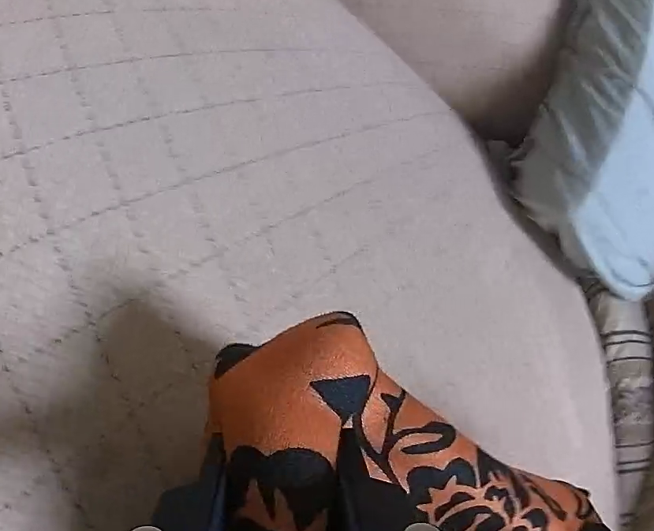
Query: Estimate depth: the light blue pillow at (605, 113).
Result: It's 44.5 cm away.
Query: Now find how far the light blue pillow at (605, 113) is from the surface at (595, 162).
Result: Best guess: 5.6 cm.
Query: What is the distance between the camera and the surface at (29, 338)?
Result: That's 13.3 cm.
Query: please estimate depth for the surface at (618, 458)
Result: The surface at (618, 458) sits about 55.1 cm away.
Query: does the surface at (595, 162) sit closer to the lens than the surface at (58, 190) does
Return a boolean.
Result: False
